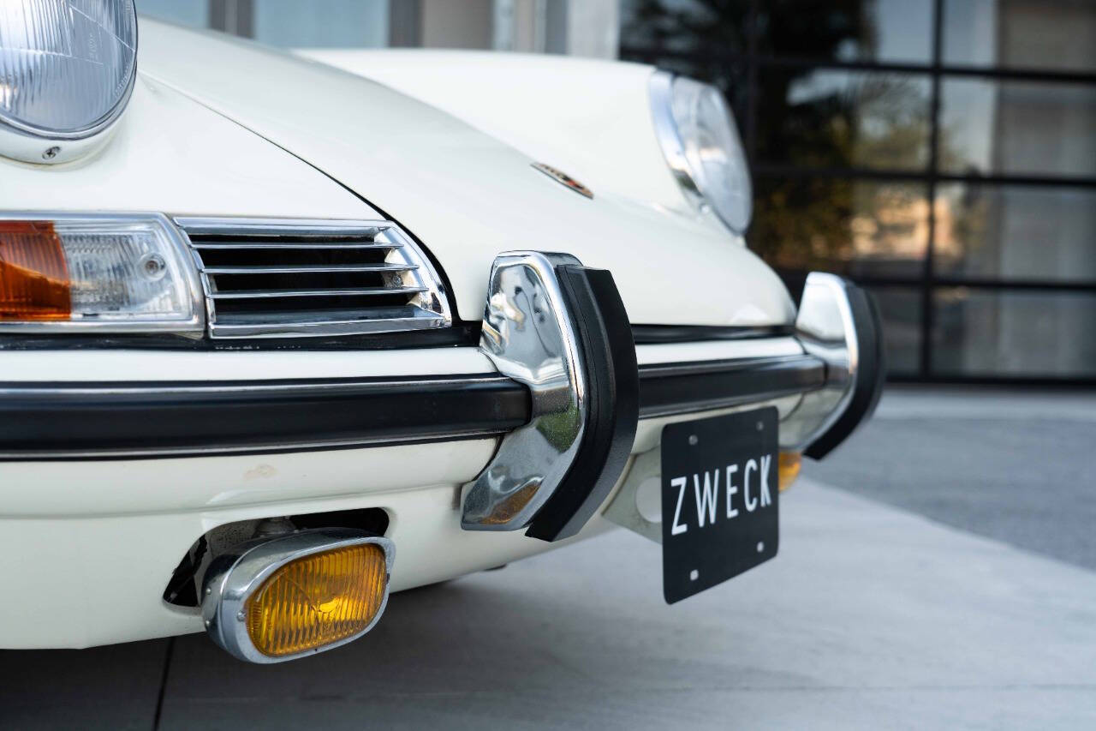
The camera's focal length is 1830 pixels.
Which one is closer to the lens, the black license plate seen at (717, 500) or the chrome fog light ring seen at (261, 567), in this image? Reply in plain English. Of the two, the black license plate seen at (717, 500) and the chrome fog light ring seen at (261, 567), the one nearest the camera is the chrome fog light ring.
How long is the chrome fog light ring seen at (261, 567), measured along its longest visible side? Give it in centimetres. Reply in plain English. The real-world length of the chrome fog light ring seen at (261, 567) comes to approximately 14.7 cm.
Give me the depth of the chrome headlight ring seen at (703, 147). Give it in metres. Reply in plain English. The z-distance from the camera to the chrome headlight ring seen at (703, 147) is 2.042 m.
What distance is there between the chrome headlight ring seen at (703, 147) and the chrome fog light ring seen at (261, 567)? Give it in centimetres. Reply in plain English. The straight-line distance between the chrome headlight ring seen at (703, 147) and the chrome fog light ring seen at (261, 567) is 89.7 cm.
